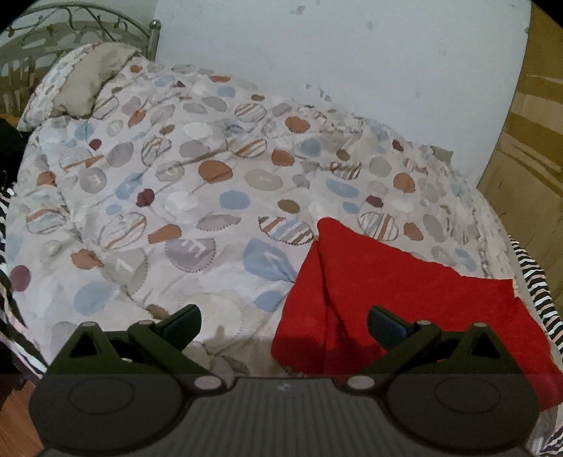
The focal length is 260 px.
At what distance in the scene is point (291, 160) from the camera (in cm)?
52.7

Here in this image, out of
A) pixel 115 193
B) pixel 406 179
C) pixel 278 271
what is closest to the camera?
pixel 278 271

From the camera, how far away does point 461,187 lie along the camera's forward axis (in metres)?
0.652

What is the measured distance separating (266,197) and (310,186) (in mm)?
107

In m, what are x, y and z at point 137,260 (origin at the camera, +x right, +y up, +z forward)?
(-0.171, -0.019, 0.268)

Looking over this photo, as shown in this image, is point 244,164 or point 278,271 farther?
point 244,164

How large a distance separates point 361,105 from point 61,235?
4.812ft

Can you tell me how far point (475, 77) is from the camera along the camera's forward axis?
96.5 cm

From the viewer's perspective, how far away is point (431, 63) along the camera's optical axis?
1.017m

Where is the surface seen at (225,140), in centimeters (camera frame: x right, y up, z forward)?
(-11.6, 20.4, 47.9)

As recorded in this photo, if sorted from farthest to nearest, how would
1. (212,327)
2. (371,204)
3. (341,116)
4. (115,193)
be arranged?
(341,116), (371,204), (115,193), (212,327)

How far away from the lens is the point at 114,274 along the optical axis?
10.44 inches

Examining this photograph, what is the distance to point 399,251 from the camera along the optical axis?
1.190ft

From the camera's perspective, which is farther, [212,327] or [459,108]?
[459,108]

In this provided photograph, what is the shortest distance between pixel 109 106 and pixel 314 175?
0.566 meters

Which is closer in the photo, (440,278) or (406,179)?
(440,278)

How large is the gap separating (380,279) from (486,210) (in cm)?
60.7

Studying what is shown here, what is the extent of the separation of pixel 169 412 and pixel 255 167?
18.79 inches

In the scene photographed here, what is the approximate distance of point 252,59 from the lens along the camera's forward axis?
1230mm

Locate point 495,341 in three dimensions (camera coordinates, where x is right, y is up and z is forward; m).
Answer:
(0.079, -0.036, 0.068)

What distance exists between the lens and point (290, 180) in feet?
1.598

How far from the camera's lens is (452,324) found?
284 millimetres

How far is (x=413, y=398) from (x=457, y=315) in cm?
32.9
